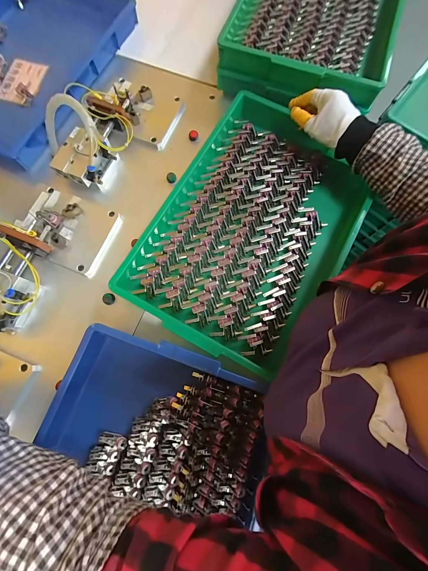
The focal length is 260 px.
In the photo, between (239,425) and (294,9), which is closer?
(239,425)

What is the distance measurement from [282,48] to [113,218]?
430mm

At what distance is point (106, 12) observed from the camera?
0.543 m

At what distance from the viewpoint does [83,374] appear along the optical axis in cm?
35.9

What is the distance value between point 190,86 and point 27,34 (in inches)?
16.01

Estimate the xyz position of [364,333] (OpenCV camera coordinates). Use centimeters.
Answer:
(13.1, 4.2, 22.4)

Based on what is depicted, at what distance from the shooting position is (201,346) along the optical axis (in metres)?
0.346

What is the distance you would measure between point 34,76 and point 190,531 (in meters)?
0.764

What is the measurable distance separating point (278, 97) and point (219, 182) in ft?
0.600

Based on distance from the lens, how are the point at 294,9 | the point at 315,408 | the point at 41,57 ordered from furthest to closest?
1. the point at 41,57
2. the point at 294,9
3. the point at 315,408

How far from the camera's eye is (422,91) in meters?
0.487

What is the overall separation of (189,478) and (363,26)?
0.789 m

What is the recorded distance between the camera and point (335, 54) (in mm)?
450

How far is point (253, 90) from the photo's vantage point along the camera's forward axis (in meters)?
0.469

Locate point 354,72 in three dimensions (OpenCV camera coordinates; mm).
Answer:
(249, -377, 452)

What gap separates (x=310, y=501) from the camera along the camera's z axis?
17.8 centimetres

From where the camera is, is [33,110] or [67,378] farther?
[33,110]

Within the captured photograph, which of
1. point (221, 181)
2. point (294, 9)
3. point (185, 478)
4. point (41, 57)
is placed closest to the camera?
point (185, 478)

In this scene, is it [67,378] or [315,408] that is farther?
[67,378]

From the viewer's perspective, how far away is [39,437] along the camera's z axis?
329 millimetres

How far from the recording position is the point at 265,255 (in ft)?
1.327

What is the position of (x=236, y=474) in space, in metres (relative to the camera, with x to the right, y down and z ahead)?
(0.028, 0.238, 0.322)

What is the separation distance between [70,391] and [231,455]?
23.2cm
